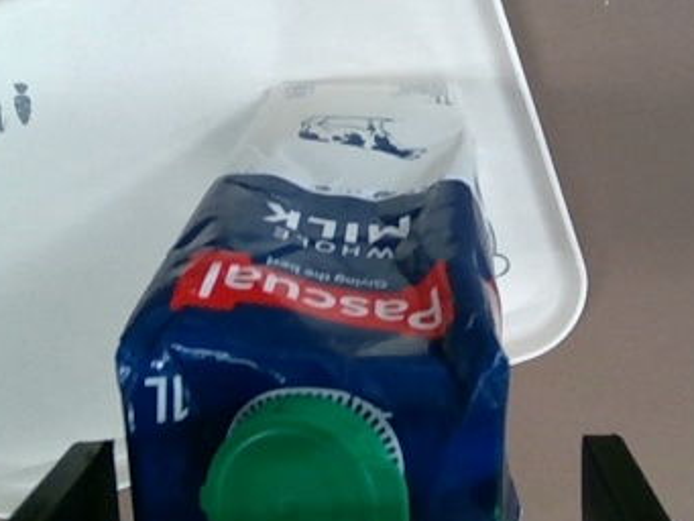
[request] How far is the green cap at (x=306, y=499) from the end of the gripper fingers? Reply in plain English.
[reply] The Euclidean distance from the gripper fingertips to the green cap at (x=306, y=499) is 4.2 centimeters.
